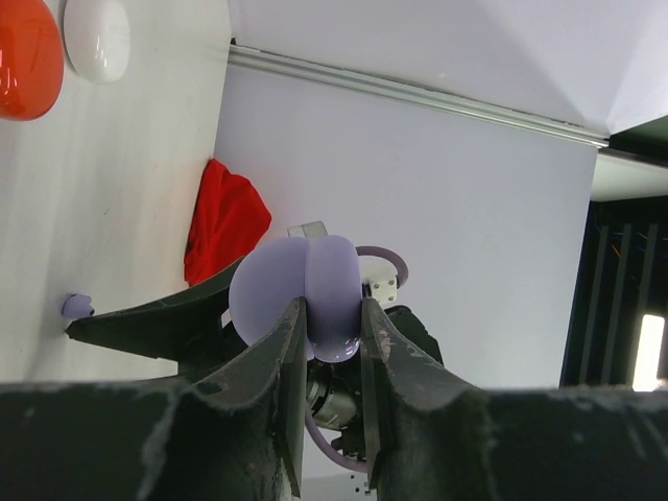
How far apart are pixel (396, 74) and pixel (313, 36) in real space, point to point?
1: 13.4 cm
2: 20.5 cm
2

If I'm looking through this camera, how far away is pixel (109, 198)?
1: 29.4 cm
2: 43.8 cm
1

Which is the more faraway one, pixel (646, 141) or pixel (396, 74)?
1: pixel (646, 141)
2: pixel (396, 74)
1

So how far away from us is pixel (568, 237) in this picture?
1: 103.0 cm
2: 47.5 cm
1

does pixel (313, 36) sit further than 190 cm away from the lens
1: No
2: Yes
1

Tell me the distance between pixel (109, 198) and pixel (646, 141).
1: 173.5 cm
2: 338.0 cm
1

Depth reading at pixel (182, 325)?
1: 4.2 cm
2: 27.8 cm
3: 7.9 cm
4: 14.8 cm
2

What is the distance between pixel (182, 325) and pixel (597, 467), measured point to point?
1: 28.1 cm
2: 59.4 cm
3: 6.3 cm
4: 13.3 cm
1

